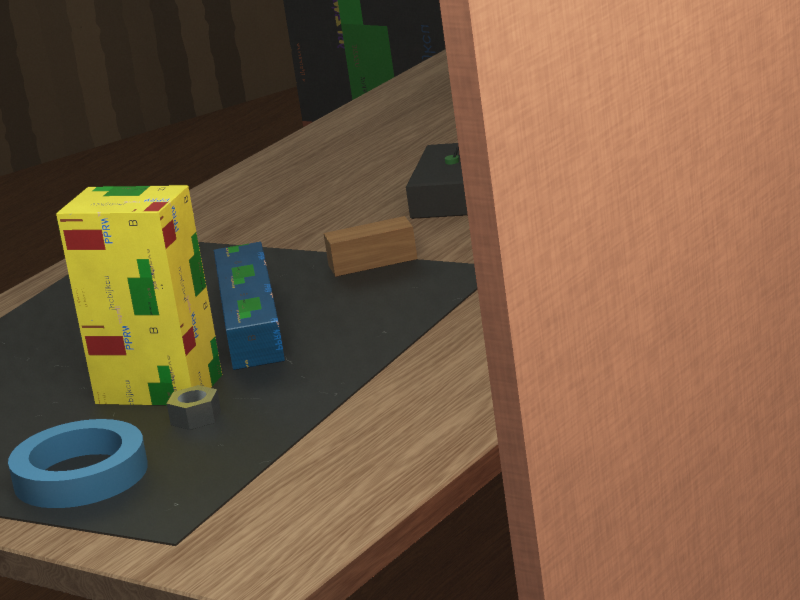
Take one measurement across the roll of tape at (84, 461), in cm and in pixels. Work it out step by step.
Physical span: about 10.6 cm
Endpoints: (11, 476), (144, 450)
Span in pixels = sqrt((144 - 11)^2 + (476 - 450)^2) = 136 px
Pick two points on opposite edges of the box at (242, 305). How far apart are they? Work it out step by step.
Physical span: about 4.4 cm
Endpoints: (223, 309), (273, 301)
Span in pixels = sqrt((273 - 223)^2 + (309 - 301)^2) = 51 px
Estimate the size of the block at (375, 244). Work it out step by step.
Physical span: about 8.4 cm
Endpoints: (327, 255), (413, 236)
Span in pixels = sqrt((413 - 327)^2 + (255 - 236)^2) = 88 px
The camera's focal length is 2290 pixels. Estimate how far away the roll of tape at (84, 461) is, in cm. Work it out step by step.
Distance = focal length * physical span / span in pixels = 2290 * 10.6 / 136 = 178.5 cm
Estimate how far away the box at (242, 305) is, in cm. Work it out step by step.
Distance = focal length * physical span / span in pixels = 2290 * 4.4 / 51 = 197.6 cm
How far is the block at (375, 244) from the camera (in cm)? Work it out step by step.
Distance = focal length * physical span / span in pixels = 2290 * 8.4 / 88 = 218.6 cm
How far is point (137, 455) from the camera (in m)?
1.82
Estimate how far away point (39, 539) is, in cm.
176.1
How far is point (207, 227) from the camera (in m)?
2.36
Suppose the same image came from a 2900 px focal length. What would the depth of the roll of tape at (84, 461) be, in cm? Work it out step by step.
Distance = focal length * physical span / span in pixels = 2900 * 10.6 / 136 = 226.0 cm
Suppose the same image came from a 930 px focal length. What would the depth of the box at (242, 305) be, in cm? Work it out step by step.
Distance = focal length * physical span / span in pixels = 930 * 4.4 / 51 = 80.2 cm
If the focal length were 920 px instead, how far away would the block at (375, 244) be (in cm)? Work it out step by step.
Distance = focal length * physical span / span in pixels = 920 * 8.4 / 88 = 87.8 cm
